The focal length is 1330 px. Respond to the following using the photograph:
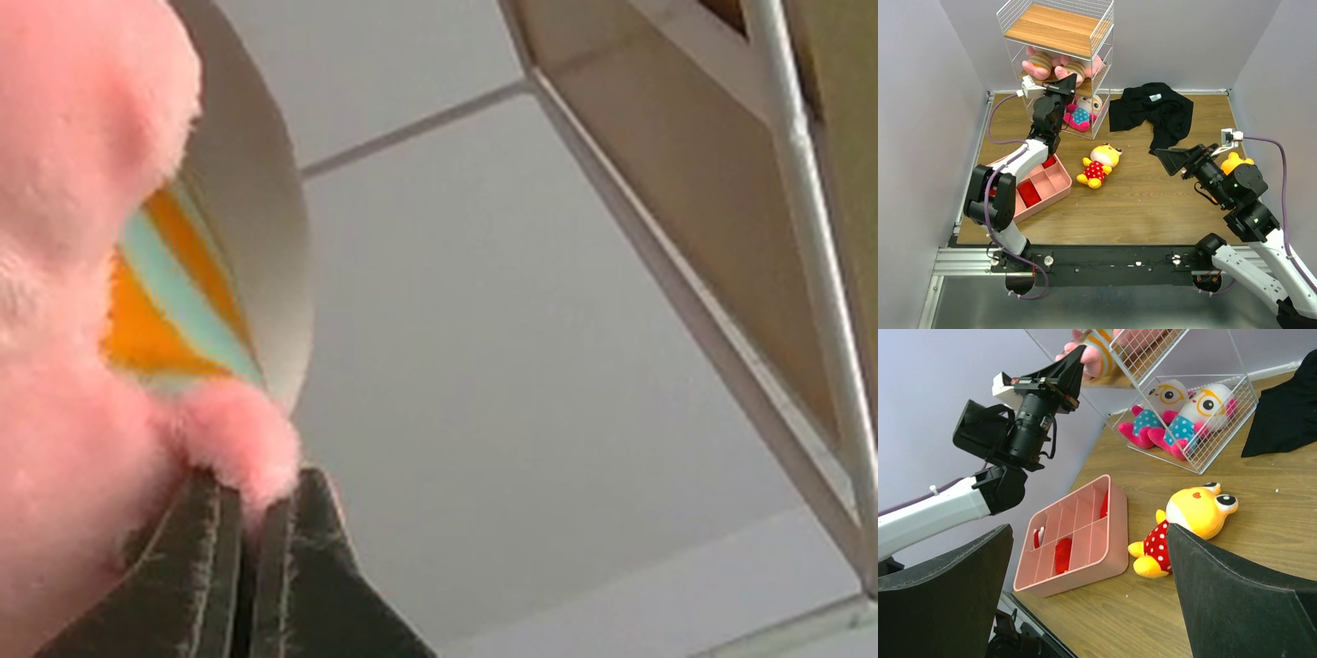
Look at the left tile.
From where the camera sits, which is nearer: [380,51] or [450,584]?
[380,51]

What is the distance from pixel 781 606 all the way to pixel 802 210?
29.93 inches

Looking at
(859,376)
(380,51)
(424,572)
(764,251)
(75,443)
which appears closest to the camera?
(75,443)

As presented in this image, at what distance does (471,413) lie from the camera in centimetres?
69.1

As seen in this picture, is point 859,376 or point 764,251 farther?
point 764,251

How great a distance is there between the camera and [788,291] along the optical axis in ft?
0.592

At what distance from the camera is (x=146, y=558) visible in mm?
113

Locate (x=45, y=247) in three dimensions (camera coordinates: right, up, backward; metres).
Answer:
(-0.037, 0.008, -0.121)

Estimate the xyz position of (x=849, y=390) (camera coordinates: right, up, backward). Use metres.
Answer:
(0.049, -0.007, -0.164)

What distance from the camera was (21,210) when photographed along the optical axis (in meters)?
0.118

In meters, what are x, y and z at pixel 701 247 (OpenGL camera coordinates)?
(0.044, 0.014, -0.227)

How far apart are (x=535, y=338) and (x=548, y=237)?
0.069 metres

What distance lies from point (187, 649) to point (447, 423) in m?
0.599

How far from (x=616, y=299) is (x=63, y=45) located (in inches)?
21.82

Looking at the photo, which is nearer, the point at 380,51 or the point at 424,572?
the point at 380,51

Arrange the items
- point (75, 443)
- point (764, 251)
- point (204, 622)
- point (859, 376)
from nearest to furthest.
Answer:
1. point (204, 622)
2. point (75, 443)
3. point (859, 376)
4. point (764, 251)

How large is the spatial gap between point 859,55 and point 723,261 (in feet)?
0.247

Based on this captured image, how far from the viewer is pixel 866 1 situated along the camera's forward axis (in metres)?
0.136

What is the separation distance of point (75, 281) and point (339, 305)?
0.466 meters

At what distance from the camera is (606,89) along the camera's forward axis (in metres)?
0.259

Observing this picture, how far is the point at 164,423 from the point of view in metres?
0.133

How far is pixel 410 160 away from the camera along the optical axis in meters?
0.541

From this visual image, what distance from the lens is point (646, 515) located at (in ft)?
2.753
